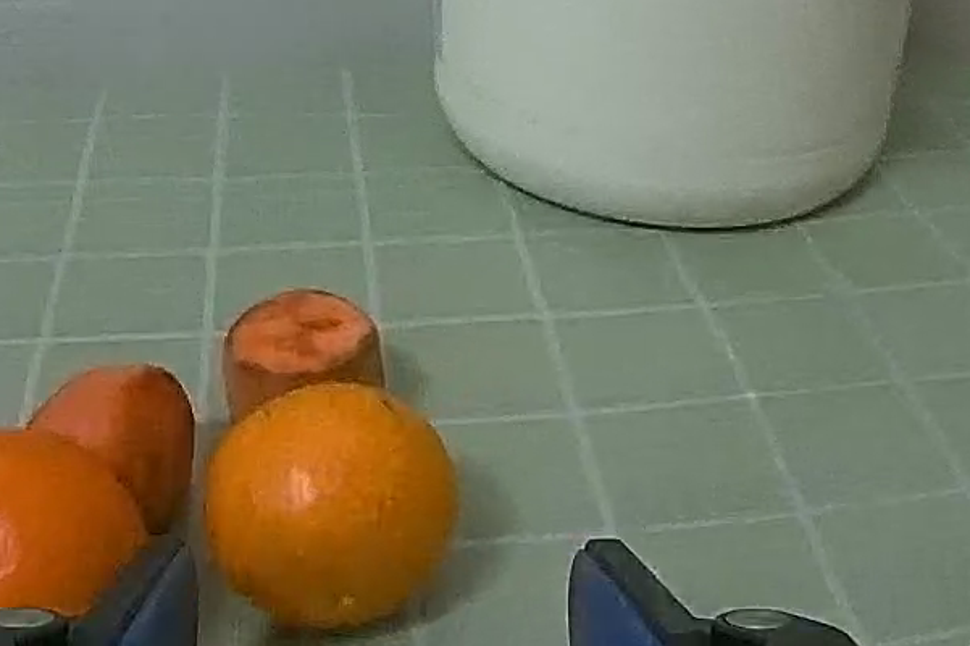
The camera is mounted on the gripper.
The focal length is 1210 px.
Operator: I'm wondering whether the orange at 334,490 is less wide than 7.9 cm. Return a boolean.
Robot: true
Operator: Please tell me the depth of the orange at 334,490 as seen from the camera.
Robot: 17.2 cm
